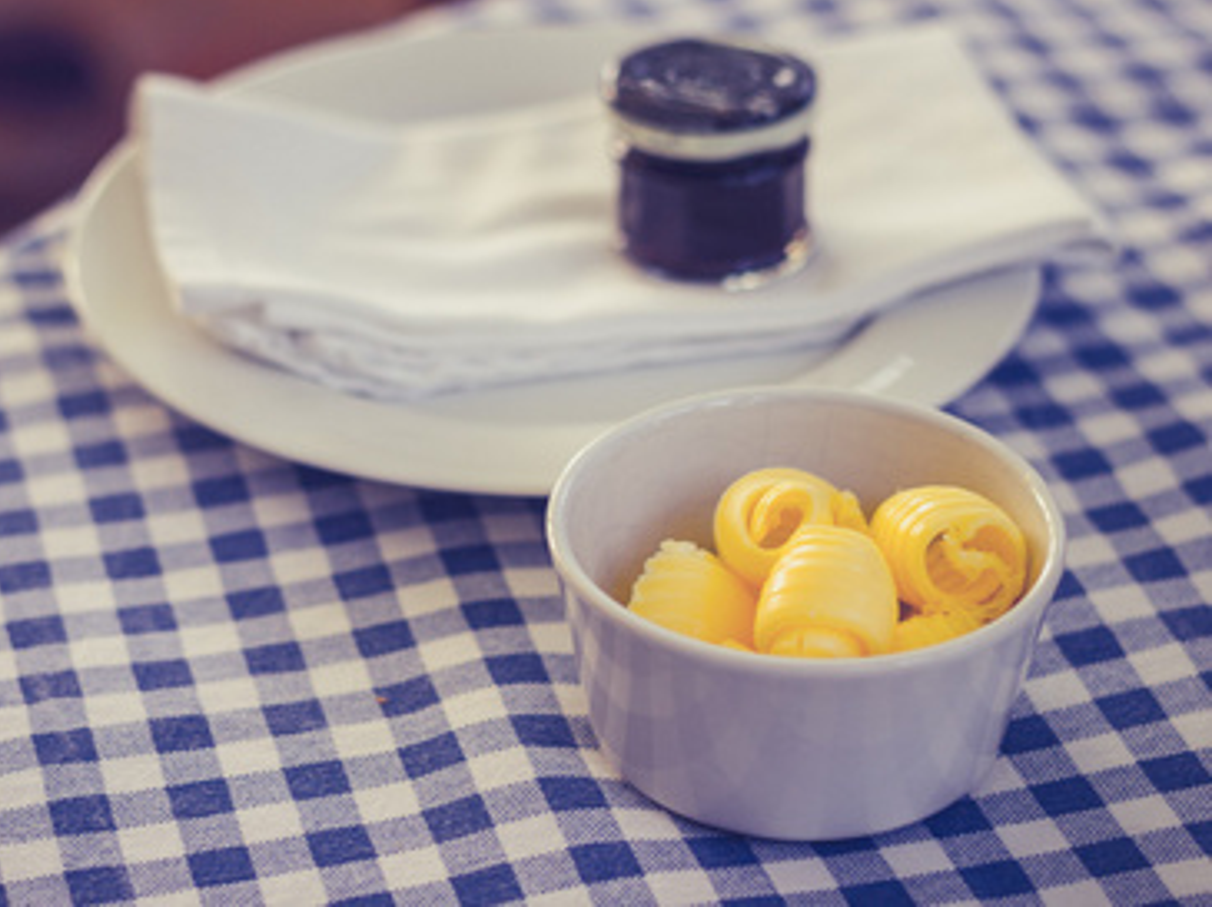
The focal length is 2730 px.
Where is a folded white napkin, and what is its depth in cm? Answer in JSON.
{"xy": [546, 240], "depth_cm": 59.0}
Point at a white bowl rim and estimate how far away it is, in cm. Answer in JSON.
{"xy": [781, 659], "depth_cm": 43.9}
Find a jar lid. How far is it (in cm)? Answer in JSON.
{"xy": [712, 98], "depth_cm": 56.6}
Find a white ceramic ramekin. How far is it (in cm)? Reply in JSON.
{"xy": [788, 702], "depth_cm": 44.2}
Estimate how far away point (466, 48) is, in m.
0.687
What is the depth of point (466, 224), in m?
0.600
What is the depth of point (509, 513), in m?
0.543
